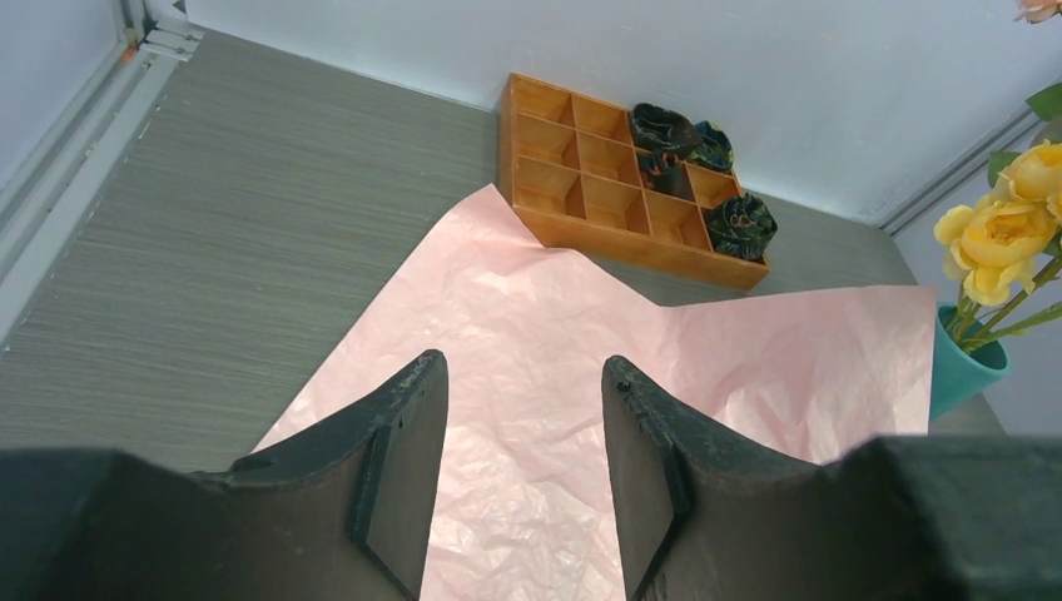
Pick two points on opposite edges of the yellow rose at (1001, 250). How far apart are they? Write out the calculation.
Real size ≈ 5.4 cm
Opposite edges: (984, 197), (1012, 282)
Size in pixels = √((1012 − 984)² + (282 − 197)²) = 89 px
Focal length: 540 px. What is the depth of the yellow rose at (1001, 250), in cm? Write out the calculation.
Distance from the camera = focal length × real size / size in pixels = 540 × 5.4 / 89 = 32.8 cm
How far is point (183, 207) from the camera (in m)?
0.484
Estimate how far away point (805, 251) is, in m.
0.820
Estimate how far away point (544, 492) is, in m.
0.445
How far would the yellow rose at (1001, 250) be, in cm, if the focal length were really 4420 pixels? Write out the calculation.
Distance from the camera = focal length × real size / size in pixels = 4420 × 5.4 / 89 = 268.2 cm
